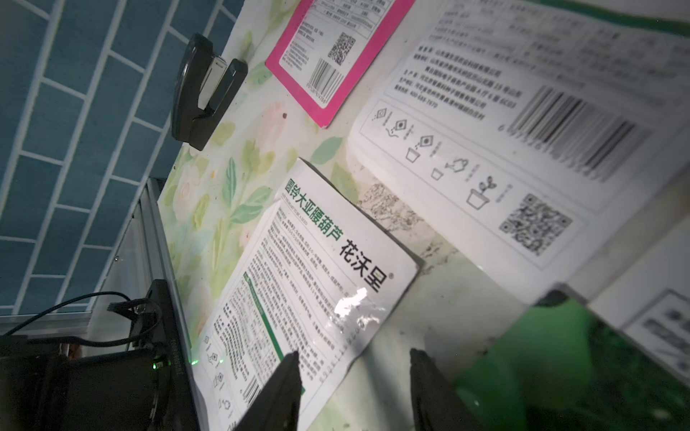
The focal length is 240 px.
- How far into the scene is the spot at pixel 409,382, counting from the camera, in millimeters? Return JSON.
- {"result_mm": 98}
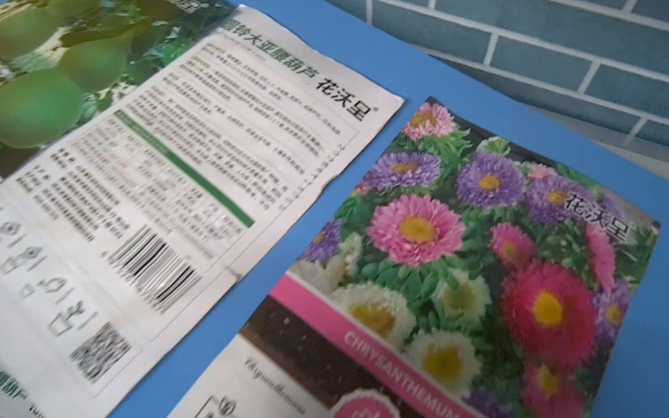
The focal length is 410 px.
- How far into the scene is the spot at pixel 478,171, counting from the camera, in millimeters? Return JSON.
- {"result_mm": 184}
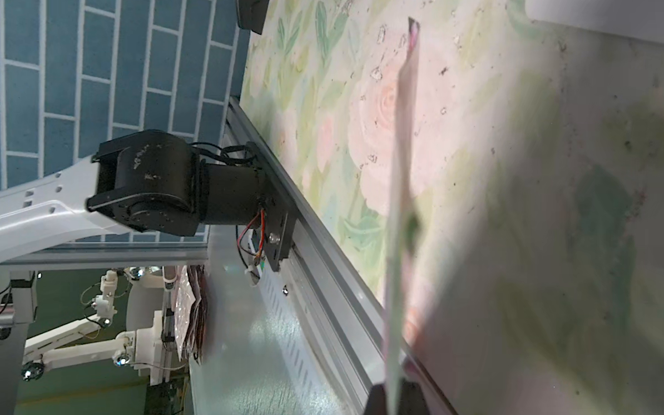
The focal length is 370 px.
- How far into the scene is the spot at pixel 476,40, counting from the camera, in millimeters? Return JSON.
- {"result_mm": 166}
